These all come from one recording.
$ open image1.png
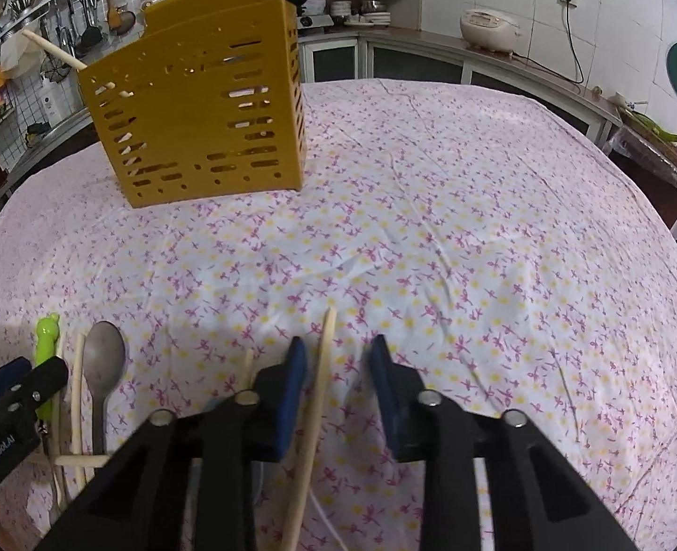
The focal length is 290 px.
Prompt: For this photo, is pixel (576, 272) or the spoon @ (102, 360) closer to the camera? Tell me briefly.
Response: Should be the spoon @ (102, 360).

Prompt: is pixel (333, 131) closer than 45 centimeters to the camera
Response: Yes

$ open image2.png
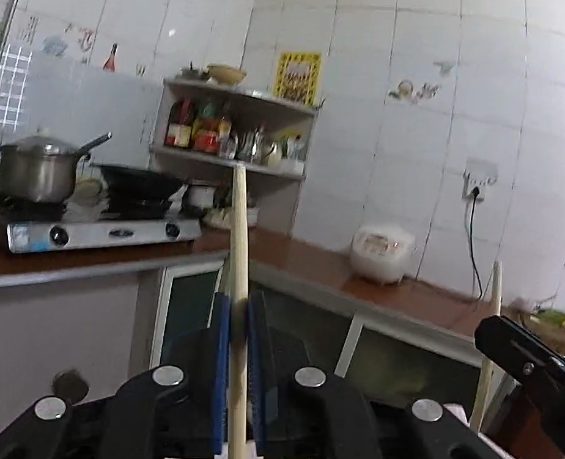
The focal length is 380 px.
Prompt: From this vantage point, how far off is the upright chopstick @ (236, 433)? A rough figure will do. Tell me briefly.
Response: Depth: 10 centimeters.

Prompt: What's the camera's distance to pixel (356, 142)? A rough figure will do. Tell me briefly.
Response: It's about 175 centimeters away.

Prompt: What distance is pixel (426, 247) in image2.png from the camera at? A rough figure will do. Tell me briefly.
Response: About 161 centimeters from the camera.

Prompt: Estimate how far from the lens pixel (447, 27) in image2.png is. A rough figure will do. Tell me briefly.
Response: That's 148 centimeters.

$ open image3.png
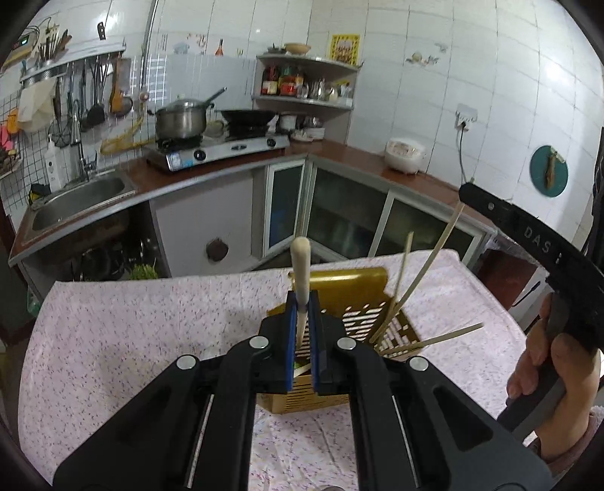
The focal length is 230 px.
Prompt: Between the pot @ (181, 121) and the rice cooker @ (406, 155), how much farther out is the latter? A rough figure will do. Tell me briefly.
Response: It's 35 centimeters farther away.

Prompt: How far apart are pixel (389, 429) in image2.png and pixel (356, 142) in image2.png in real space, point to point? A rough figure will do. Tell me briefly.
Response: Around 177 centimeters, point to point.

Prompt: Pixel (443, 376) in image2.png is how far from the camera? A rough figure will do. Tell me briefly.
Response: It's about 105 centimeters away.

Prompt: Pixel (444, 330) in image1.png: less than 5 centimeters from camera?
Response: No

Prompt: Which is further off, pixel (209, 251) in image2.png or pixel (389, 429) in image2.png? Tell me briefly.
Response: Pixel (209, 251) in image2.png is the farther one.

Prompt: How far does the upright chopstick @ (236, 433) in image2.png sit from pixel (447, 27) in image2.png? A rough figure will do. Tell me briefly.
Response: Around 189 centimeters, point to point.

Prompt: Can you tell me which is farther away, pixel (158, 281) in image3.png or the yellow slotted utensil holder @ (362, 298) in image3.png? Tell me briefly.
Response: Pixel (158, 281) in image3.png, by depth.

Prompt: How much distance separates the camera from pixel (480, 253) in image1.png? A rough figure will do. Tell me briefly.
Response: The depth is 16 centimeters.

